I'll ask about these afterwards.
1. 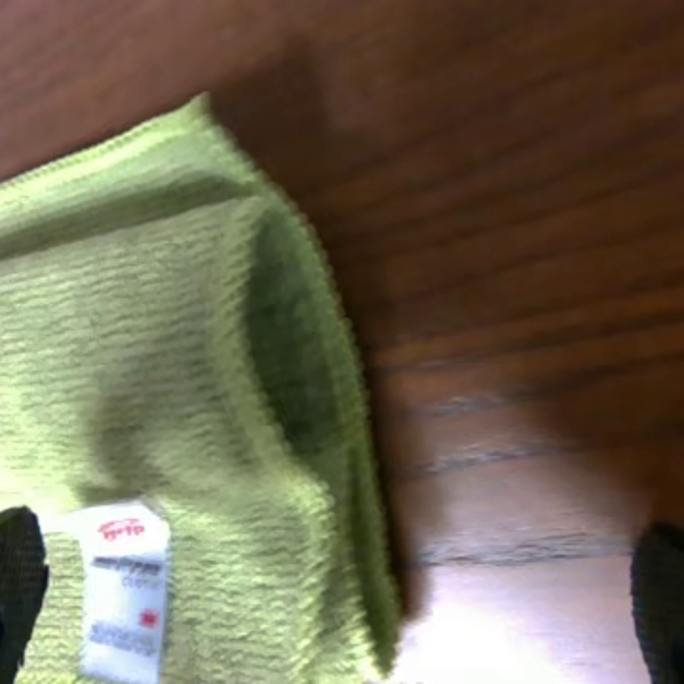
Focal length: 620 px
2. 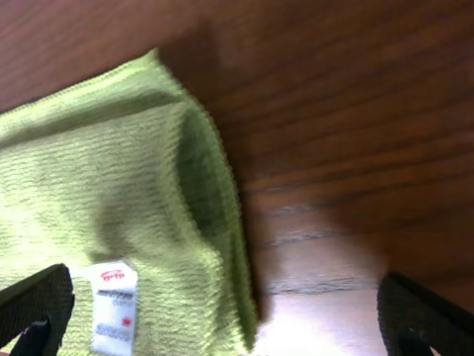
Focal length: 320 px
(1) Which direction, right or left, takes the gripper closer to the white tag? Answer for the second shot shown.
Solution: left
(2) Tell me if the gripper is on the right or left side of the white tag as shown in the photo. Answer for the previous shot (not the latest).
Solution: right
